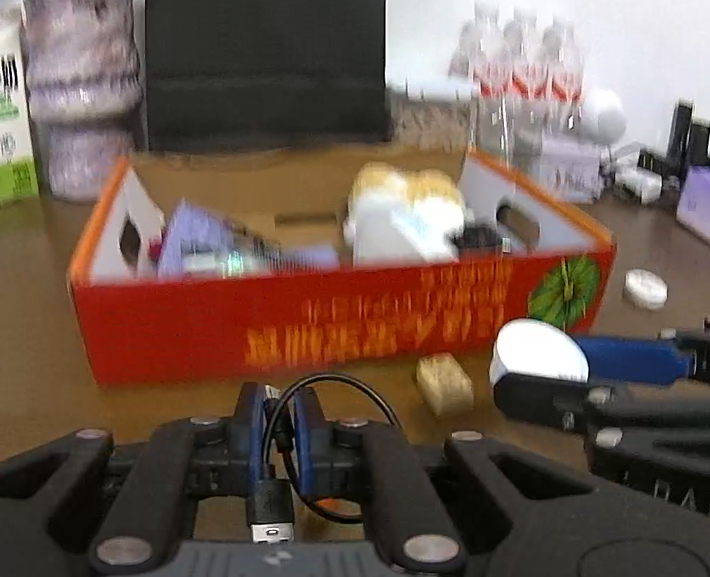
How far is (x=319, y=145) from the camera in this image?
0.559 metres

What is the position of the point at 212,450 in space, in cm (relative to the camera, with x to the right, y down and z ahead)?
(-2.8, 3.3, 10.0)

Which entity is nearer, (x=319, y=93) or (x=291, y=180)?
(x=291, y=180)

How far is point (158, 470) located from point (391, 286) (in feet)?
0.682

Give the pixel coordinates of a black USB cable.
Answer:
(276, 472)

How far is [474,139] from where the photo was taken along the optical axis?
1.947ft

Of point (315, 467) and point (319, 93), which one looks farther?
point (319, 93)

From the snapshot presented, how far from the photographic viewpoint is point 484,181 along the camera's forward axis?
0.475 m

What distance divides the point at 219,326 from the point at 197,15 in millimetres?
376

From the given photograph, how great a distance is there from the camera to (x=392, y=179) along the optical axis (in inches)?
17.35

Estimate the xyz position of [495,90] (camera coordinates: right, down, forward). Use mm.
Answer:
(184, -246, 612)

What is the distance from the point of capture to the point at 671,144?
2.524 feet

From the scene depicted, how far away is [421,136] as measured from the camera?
1.901ft

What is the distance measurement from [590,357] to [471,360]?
12.0 cm

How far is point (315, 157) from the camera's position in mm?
465

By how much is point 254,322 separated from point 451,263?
110 mm

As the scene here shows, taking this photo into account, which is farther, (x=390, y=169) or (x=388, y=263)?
(x=390, y=169)

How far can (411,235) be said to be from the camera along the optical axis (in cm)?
31.1
